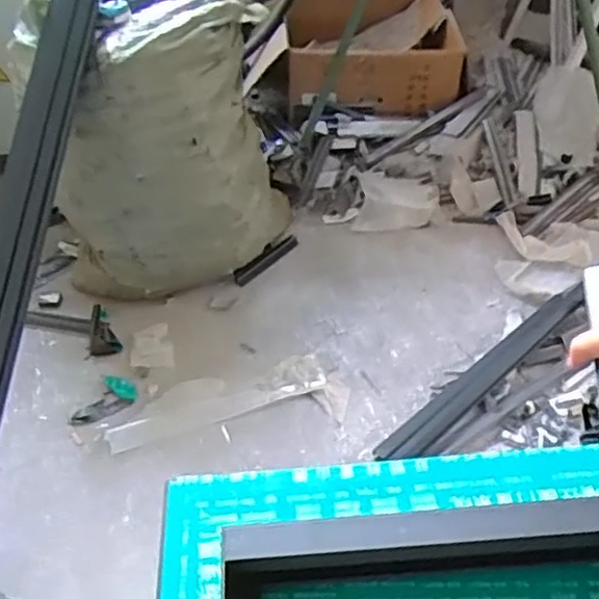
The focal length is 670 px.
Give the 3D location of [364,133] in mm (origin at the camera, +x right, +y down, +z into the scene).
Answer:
(186, -476, 1927)

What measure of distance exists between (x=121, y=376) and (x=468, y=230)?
3.082 feet

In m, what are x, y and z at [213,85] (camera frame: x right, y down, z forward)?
(-0.162, -0.403, 1.256)

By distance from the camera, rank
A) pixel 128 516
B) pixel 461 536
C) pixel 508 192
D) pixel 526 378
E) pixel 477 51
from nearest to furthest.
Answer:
pixel 461 536 < pixel 128 516 < pixel 526 378 < pixel 508 192 < pixel 477 51

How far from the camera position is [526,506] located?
1.617 feet

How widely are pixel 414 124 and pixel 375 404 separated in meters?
0.918

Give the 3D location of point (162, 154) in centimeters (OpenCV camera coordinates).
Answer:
(-25.7, -27.3, 125.4)

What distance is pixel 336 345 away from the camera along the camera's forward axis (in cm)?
151.8

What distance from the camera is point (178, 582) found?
46.7 cm

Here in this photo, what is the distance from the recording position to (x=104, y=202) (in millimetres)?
1310

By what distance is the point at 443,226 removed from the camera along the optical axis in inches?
69.58

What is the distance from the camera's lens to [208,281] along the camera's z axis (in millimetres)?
1627

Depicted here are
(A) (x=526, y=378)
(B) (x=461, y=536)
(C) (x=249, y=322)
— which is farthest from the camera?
(C) (x=249, y=322)

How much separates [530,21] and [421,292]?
4.111ft

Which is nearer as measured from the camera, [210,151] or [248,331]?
[210,151]

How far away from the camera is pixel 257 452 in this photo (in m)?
1.292

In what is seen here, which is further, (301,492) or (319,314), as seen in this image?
(319,314)

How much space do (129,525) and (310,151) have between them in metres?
1.187

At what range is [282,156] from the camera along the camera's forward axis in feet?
6.088

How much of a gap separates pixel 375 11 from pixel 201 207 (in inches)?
44.92

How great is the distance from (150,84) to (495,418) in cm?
90.0

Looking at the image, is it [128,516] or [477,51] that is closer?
[128,516]

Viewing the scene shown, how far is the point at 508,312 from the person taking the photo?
61.06 inches
